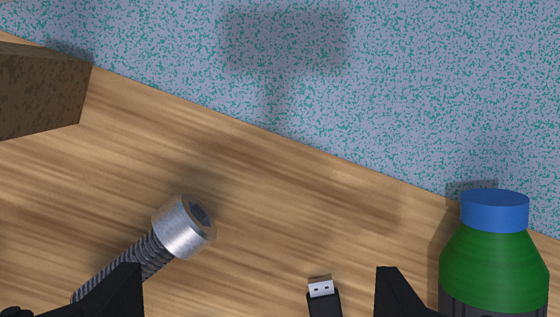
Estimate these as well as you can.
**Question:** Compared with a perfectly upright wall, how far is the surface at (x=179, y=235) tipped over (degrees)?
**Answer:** 89

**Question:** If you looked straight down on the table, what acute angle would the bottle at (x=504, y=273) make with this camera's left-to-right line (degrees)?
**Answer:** 86

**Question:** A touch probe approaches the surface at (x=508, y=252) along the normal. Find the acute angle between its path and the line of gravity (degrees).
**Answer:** 28

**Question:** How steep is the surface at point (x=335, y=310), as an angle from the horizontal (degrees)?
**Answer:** 2

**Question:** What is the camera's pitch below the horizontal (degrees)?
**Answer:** 78

